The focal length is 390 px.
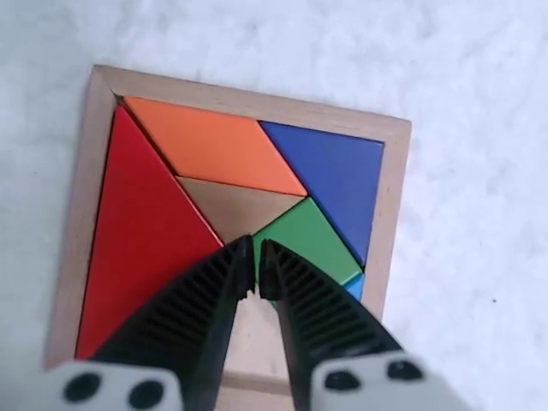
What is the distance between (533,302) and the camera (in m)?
0.152

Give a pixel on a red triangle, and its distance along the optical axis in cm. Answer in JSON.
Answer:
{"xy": [141, 247], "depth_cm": 14.3}

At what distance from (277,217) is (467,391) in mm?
100

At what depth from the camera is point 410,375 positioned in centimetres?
7.4

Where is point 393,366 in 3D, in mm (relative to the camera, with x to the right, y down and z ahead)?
(24, 33, 76)

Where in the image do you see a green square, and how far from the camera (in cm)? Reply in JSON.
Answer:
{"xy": [312, 244], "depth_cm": 14.3}

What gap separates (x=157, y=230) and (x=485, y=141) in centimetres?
13.0

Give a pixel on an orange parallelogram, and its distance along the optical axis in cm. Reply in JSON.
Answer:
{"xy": [213, 145], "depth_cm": 14.3}

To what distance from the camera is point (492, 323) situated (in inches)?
5.96

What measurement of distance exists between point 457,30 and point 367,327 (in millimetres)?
125

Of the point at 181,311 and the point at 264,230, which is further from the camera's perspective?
the point at 264,230

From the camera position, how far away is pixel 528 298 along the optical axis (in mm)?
152

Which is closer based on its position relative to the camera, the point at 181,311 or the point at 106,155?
the point at 181,311

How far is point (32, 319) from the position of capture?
0.151 metres

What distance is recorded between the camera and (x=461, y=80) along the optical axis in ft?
0.500

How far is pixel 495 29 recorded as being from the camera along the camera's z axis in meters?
0.153

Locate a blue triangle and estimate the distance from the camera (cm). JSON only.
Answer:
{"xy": [334, 172], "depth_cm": 14.3}

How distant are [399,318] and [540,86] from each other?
0.107m

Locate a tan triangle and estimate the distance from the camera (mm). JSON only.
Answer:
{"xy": [235, 210], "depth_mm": 143}

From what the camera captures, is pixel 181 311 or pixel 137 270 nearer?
pixel 181 311

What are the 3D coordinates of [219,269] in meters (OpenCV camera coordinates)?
(-0.015, 0.021, 0.118)

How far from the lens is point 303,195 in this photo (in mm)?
143

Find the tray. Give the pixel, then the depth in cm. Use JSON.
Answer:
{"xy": [86, 206], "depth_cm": 14.4}
